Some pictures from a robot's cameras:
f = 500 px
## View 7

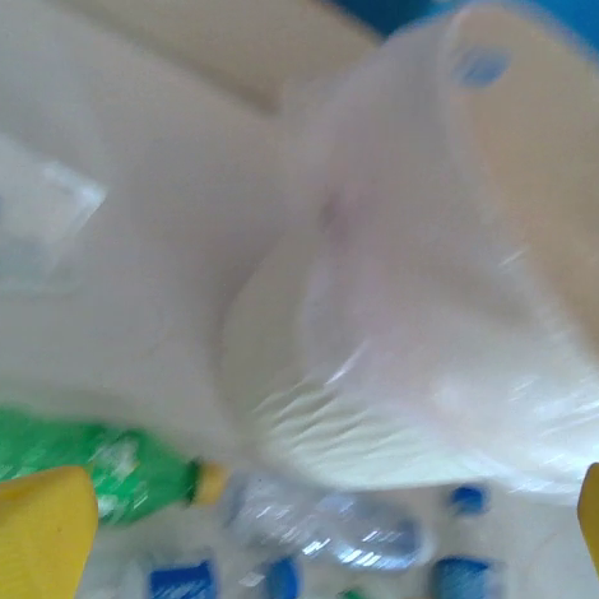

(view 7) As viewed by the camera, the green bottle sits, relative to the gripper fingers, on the left.
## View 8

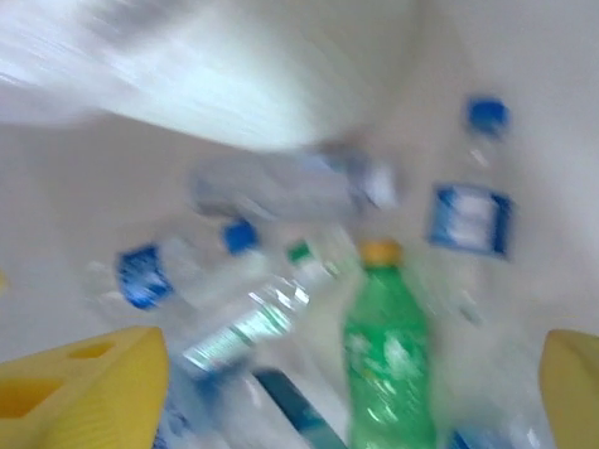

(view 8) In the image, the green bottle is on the right.
